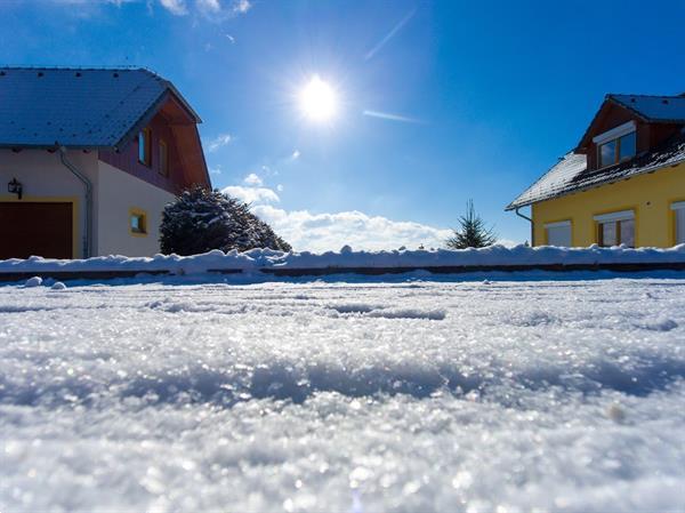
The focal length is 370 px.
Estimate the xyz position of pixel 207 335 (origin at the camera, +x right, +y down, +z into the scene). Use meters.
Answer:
(-0.32, 0.19, 0.88)

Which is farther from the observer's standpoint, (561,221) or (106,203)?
(561,221)

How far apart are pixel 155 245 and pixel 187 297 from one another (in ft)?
34.6

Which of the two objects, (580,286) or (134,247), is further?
(134,247)

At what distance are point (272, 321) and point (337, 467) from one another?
700 mm

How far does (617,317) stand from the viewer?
42.5 inches

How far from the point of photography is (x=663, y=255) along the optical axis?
2.91 m

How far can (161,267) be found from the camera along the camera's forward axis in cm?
293

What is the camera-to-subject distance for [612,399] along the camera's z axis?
57 cm

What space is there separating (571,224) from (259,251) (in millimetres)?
11080

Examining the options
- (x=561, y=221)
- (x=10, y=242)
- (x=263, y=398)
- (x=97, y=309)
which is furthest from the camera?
(x=561, y=221)

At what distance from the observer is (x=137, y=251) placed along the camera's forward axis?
979 centimetres

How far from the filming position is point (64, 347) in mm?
759

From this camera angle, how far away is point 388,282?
95.9 inches

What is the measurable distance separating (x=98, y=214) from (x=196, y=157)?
518cm

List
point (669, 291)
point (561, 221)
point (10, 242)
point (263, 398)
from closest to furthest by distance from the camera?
point (263, 398) → point (669, 291) → point (10, 242) → point (561, 221)

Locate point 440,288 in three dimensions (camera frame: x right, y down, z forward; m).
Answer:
(0.55, 0.18, 2.06)

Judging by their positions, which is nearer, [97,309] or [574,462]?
[574,462]

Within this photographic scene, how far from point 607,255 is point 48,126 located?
10174mm

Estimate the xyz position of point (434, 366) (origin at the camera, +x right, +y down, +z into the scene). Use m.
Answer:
(0.17, 0.20, 0.67)

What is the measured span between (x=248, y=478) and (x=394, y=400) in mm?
250

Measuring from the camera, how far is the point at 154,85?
9539 mm

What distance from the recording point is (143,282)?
2.63m
